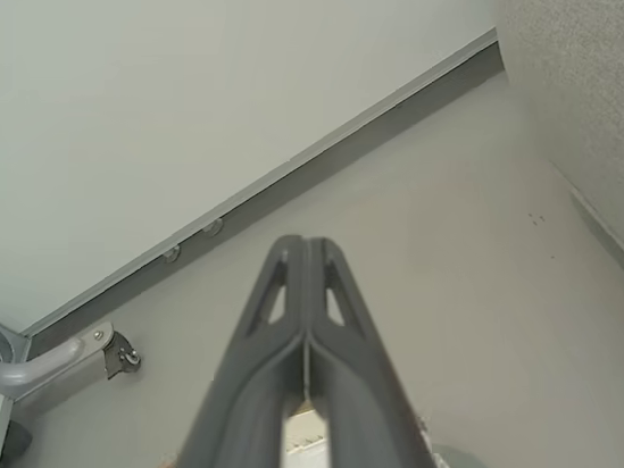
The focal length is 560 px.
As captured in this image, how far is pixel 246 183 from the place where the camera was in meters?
0.828

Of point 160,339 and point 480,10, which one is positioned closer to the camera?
point 480,10

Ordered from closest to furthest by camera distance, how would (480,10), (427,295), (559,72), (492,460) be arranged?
(559,72) → (492,460) → (427,295) → (480,10)

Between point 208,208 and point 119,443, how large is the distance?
0.358 metres

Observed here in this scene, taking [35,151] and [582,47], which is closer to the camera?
[582,47]

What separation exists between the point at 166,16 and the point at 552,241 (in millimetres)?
506

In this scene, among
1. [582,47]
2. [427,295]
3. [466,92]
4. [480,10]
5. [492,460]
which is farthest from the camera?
[466,92]

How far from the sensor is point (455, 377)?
1.876 ft

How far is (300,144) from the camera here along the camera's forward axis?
80.0cm

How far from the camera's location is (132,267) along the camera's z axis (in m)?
0.902

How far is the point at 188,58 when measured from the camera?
68.7 centimetres

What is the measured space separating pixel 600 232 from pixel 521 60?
0.798 feet

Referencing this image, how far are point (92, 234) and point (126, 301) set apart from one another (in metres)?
0.178

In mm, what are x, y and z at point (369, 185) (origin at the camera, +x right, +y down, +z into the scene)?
(82, -69, 801)

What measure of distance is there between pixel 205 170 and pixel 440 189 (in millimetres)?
331

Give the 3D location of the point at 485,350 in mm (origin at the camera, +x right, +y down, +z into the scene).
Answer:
(172, 116, 569)

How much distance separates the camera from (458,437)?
0.536 m

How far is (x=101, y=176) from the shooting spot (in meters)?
0.777

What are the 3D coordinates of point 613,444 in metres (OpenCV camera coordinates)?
(0.242, 0.170, 0.465)

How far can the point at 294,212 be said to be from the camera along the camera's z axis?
855 millimetres

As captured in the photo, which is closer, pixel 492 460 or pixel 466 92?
pixel 492 460

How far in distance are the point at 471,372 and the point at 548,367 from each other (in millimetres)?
72

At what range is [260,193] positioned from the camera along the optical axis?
3.061ft
